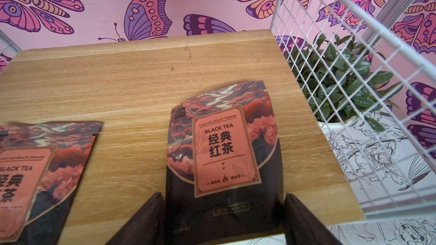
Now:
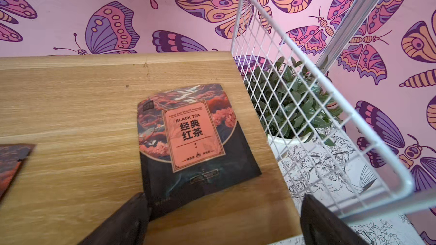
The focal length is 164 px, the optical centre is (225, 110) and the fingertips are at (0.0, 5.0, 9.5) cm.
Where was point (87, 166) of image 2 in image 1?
[147, 141]
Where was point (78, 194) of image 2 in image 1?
[142, 166]
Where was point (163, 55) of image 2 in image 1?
[202, 37]
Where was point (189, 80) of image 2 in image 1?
[230, 61]
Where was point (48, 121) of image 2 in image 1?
[110, 102]
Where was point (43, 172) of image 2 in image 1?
[113, 145]
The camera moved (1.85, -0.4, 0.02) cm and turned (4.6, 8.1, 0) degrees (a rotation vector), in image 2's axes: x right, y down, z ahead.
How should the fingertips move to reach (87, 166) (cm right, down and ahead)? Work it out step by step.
Match in image 1: (147, 141)
Lens distortion: small
With the camera's turn undone = (147, 141) rotated by (-4.6, -8.1, 0) degrees = (114, 158)
Shift in x = 114 - 87 = 27 px
Pixels from centre = 114 - 225 = -111 px
Depth = (focal length * move right - pixels from centre * move ahead) / shift = (164 * 1.85 - (-111) * 0.02) / 27 = (303.4 - (-2.22)) / 27 = 305.62 / 27 = 11.3 cm
Right of the camera ~ -9.5 cm
Down from the camera ~ 3.6 cm
From the fingertips = (right, down, depth) - fingertips = (-9.5, 3.6, 11.3) - (0.0, 5.0, 9.5) = (-9.5, -1.4, 1.8) cm
Would closing now pinch that exact spot? no
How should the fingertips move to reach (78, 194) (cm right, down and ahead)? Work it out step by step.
Match in image 1: (142, 166)
Lens distortion: small
With the camera's turn undone = (142, 166) rotated by (-4.6, -8.1, 0) degrees = (107, 187)
Shift in x = 107 - 78 = 29 px
Pixels from centre = 107 - 225 = -118 px
Depth = (focal length * move right - pixels from centre * move ahead) / shift = (164 * 1.85 - (-118) * 0.02) / 29 = (303.4 - (-2.36)) / 29 = 305.76 / 29 = 10.5 cm
Right of the camera ~ -9.4 cm
Down from the camera ~ 5.1 cm
From the fingertips = (right, down, depth) - fingertips = (-9.4, 5.1, 10.5) - (0.0, 5.0, 9.5) = (-9.4, 0.1, 1.0) cm
Would closing now pinch that exact spot? no
